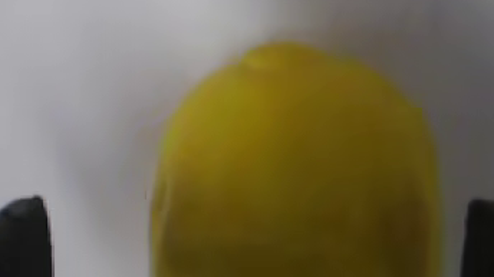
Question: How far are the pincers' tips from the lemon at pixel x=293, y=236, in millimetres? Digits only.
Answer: 15

